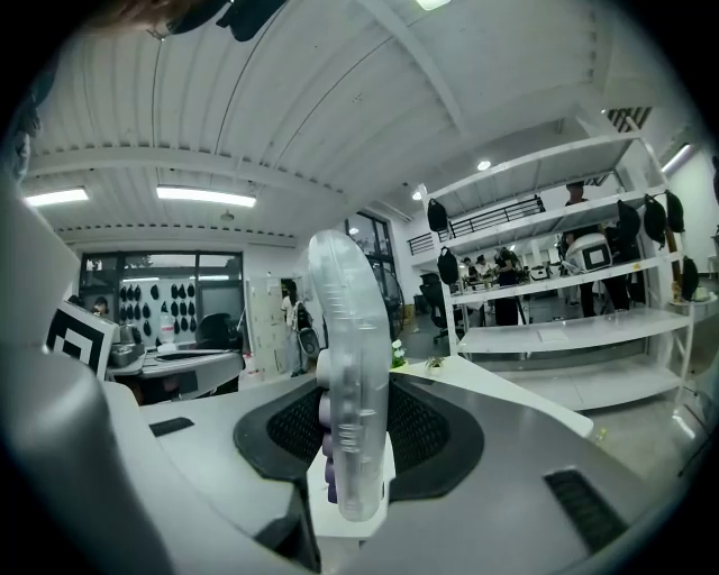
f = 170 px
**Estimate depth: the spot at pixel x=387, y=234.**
7.13 m.

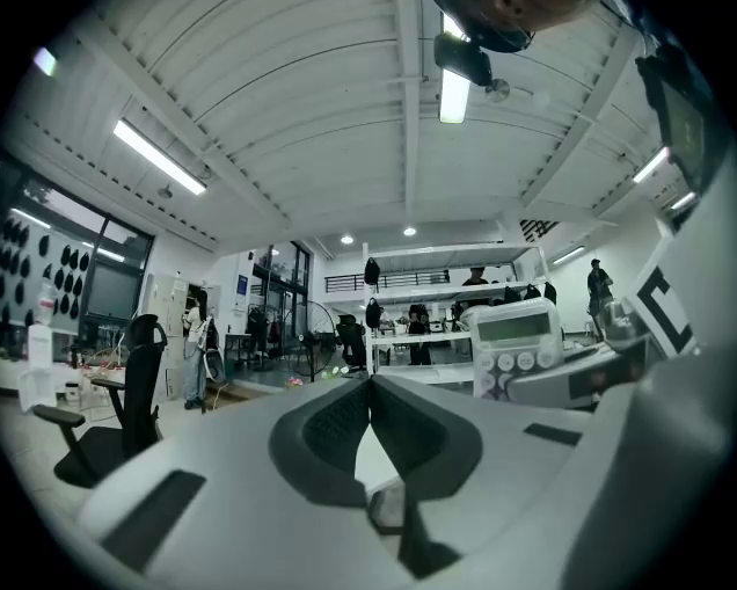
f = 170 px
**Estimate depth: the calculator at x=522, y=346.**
0.13 m.

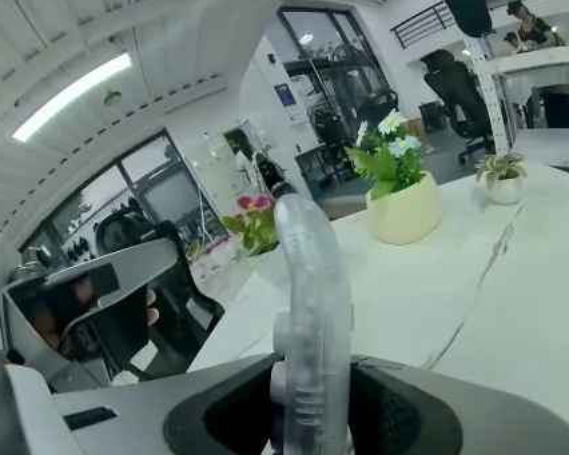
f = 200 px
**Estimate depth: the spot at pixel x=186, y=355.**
0.75 m.

